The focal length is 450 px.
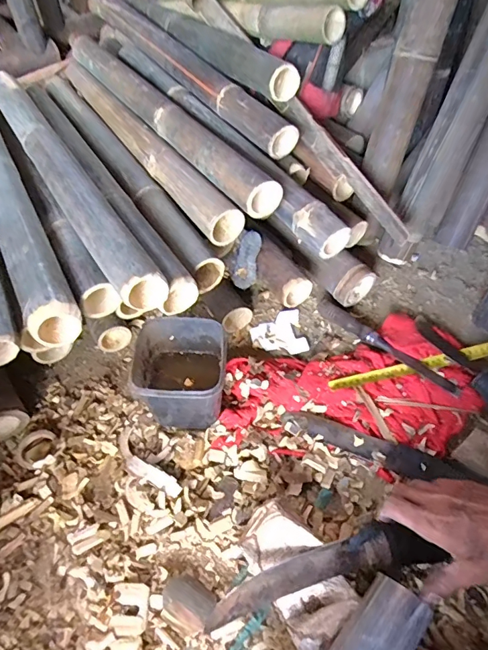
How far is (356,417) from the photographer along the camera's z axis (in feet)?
1.991

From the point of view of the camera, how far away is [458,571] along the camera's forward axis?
43.7 cm

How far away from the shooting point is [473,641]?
1.502 ft

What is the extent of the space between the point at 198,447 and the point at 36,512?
21.3cm

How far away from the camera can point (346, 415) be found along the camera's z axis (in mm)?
614

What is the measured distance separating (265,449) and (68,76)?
870mm

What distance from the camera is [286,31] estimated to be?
74.3 cm

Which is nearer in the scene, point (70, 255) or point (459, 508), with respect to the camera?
point (459, 508)

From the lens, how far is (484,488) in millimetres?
465

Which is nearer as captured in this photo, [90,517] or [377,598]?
[377,598]

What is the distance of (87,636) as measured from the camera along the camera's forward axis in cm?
47.9

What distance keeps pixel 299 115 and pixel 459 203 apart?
1.010ft

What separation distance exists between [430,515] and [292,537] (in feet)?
0.470

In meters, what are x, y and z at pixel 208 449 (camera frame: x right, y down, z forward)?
(-0.047, 0.164, 0.594)

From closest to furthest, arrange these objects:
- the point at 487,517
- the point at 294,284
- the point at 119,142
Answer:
the point at 487,517 < the point at 294,284 < the point at 119,142

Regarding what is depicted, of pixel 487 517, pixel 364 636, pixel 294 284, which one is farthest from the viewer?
pixel 294 284

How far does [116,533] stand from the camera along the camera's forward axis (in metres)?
0.537

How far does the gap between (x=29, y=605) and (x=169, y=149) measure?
25.43 inches

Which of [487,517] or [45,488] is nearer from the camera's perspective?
[487,517]

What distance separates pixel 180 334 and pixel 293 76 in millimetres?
443

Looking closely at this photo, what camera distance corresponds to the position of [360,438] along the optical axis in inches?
23.19

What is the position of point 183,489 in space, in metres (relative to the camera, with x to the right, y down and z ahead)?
(-0.075, 0.203, 0.554)

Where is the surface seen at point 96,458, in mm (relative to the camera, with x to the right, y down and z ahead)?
(-198, 178, 603)
